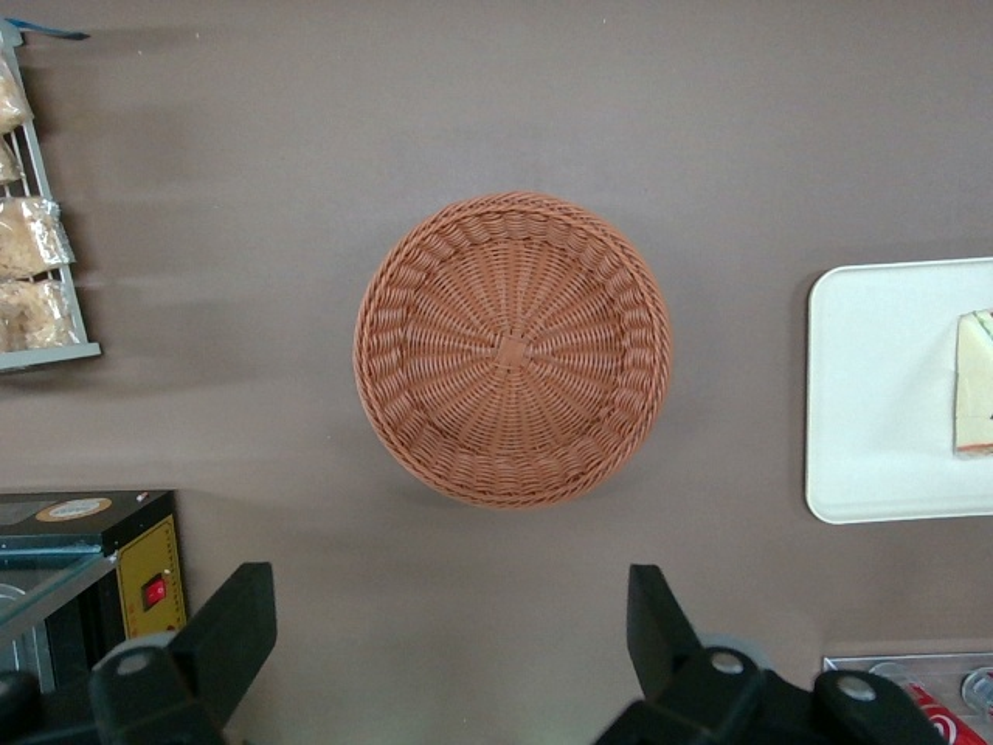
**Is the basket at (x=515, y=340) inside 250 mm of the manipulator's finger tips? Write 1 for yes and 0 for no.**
0

